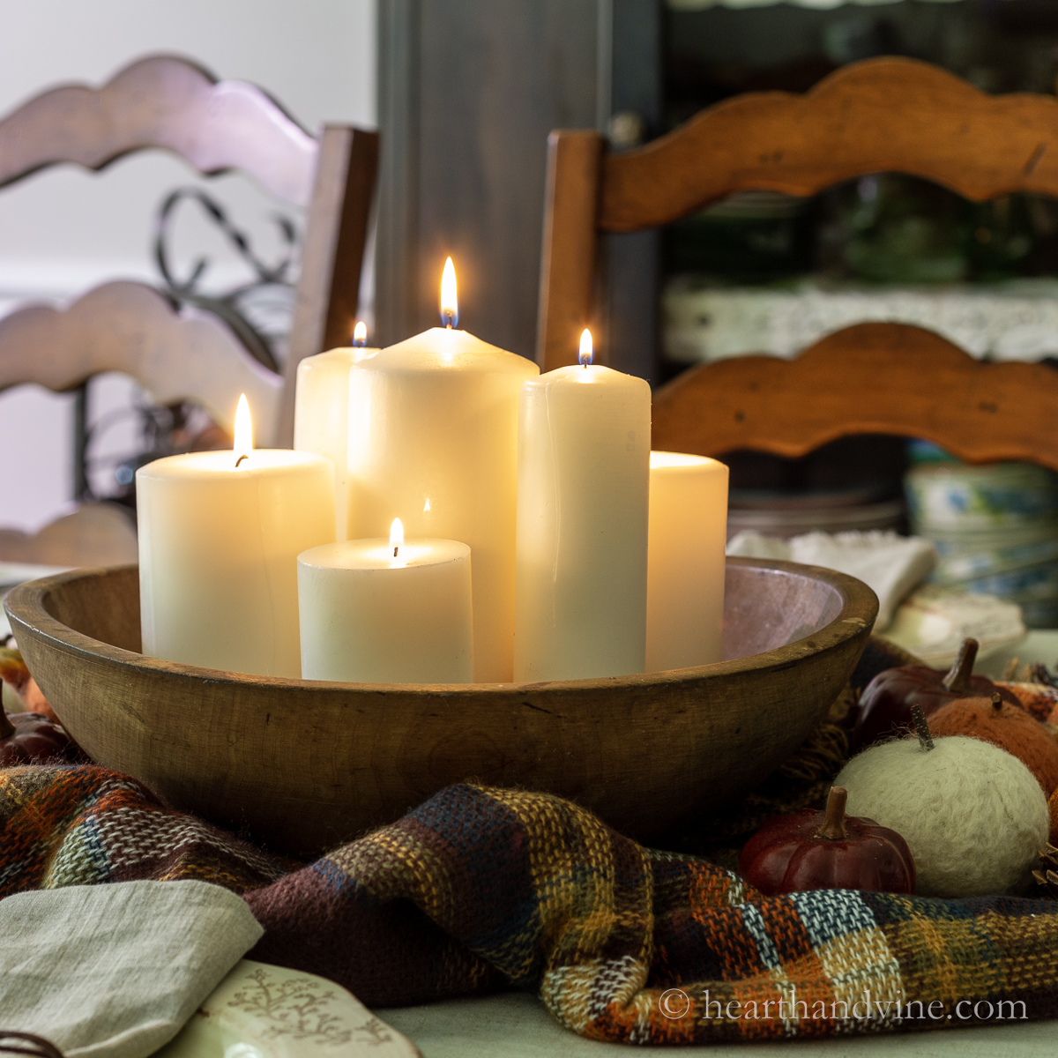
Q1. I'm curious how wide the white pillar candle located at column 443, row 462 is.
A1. 6.7 cm

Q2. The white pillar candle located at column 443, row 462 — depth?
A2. 70.4 cm

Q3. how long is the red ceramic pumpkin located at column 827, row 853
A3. 6.0 cm

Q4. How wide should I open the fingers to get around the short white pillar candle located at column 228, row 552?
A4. 6.2 cm

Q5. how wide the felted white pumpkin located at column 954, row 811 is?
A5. 7.6 cm

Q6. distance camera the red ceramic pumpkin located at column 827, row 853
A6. 62.5 cm

